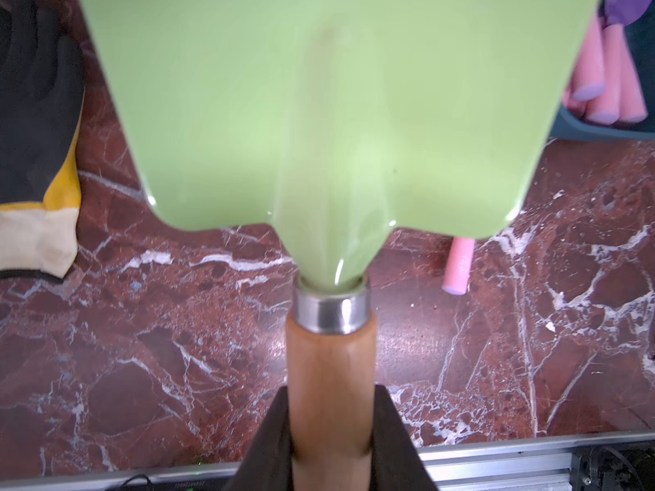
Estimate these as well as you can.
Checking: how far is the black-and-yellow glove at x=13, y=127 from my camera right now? 246 mm
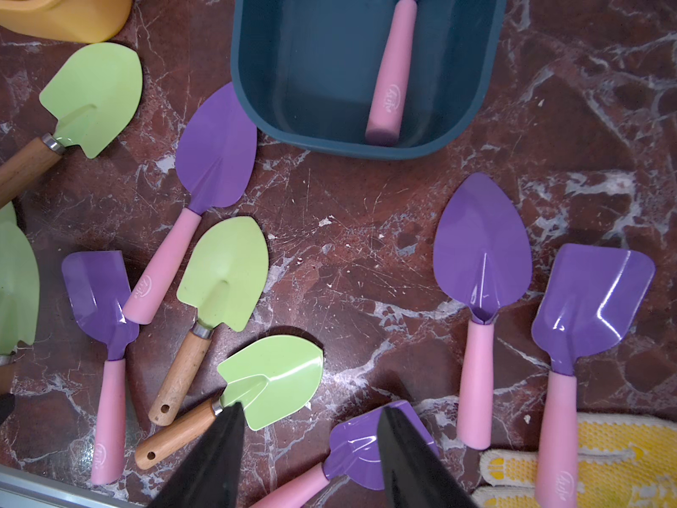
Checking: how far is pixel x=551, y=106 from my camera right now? 251 mm
